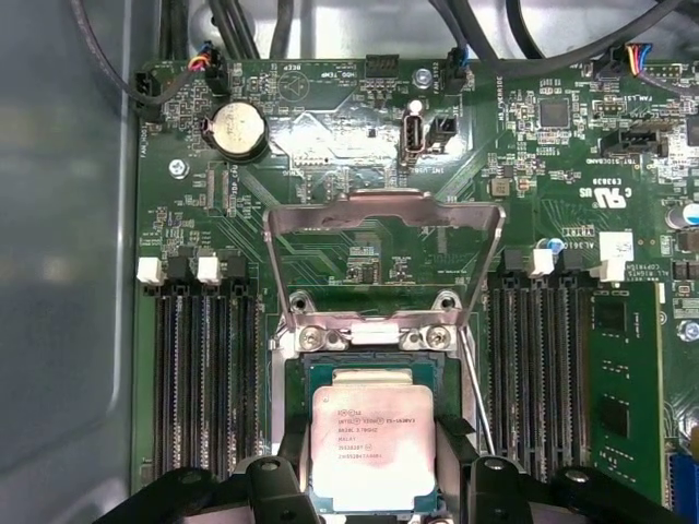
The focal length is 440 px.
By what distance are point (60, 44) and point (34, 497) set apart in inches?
5.01

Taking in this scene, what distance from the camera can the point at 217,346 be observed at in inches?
6.30

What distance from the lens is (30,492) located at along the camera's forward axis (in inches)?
4.43

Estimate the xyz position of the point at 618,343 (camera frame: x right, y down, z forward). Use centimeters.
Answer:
(9.0, 2.5, 14.2)

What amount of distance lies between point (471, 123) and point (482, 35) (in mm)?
34

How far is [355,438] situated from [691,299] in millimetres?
138

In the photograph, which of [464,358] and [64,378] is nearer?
[64,378]

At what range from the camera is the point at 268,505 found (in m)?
0.09

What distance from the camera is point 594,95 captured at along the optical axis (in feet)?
0.56

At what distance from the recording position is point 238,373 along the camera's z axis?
0.16 m

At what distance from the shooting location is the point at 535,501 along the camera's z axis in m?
0.10

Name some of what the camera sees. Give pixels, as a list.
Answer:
- cpu cover (382, 204)

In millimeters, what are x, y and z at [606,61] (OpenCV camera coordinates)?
(100, -79, 164)

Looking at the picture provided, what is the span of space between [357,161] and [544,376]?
0.11 metres

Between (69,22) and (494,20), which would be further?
(494,20)

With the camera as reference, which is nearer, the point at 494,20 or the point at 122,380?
the point at 122,380

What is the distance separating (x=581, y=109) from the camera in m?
0.17

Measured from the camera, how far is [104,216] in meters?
0.15
